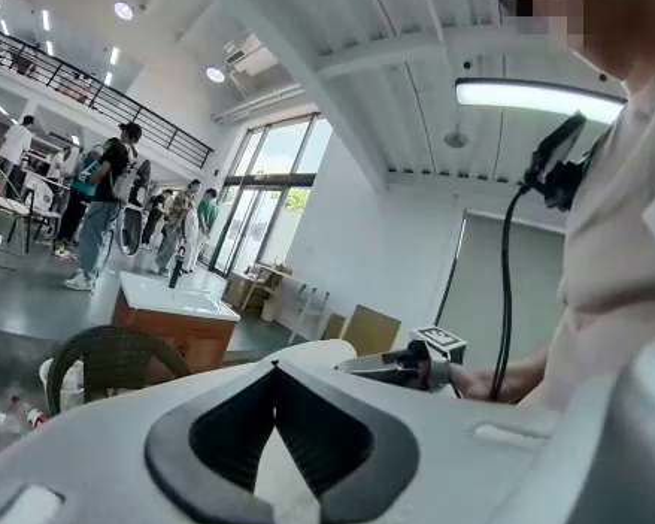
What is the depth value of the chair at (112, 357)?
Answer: It's 0.59 m away.
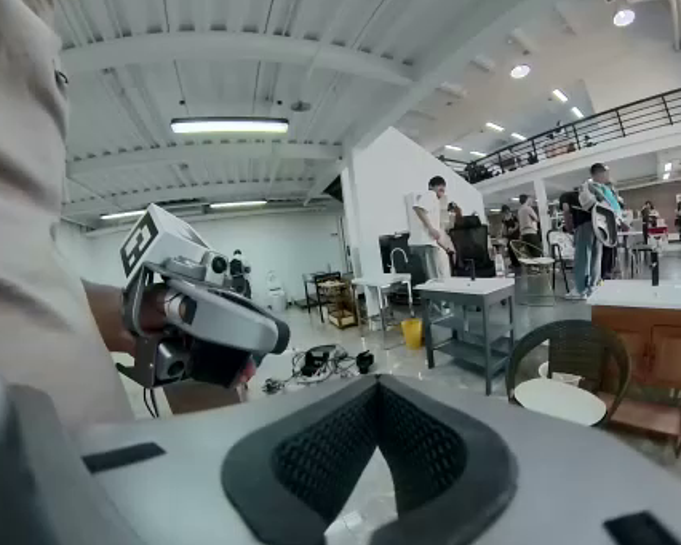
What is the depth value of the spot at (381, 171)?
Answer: It's 3.91 m away.
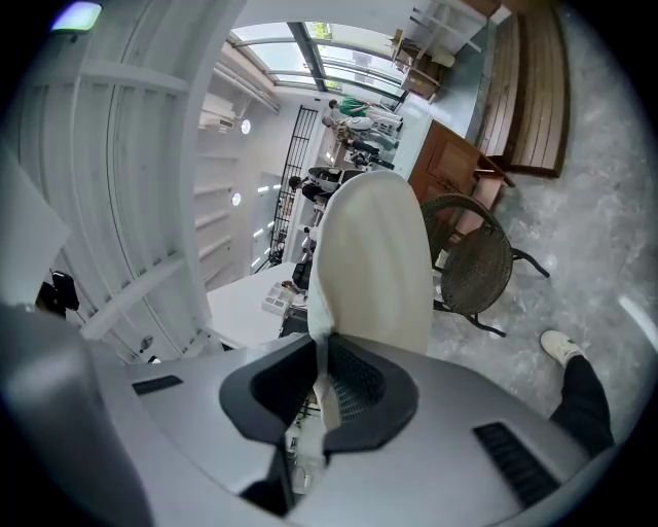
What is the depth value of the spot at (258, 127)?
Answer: It's 5.13 m away.
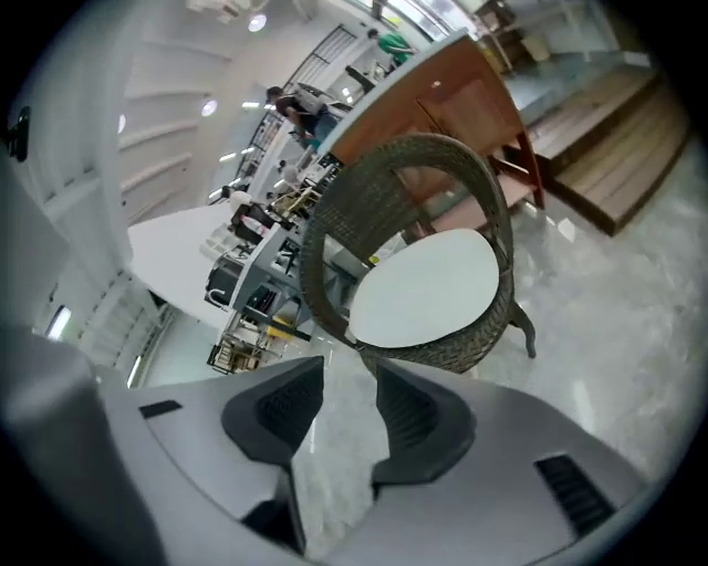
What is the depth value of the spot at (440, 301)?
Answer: It's 0.31 m away.
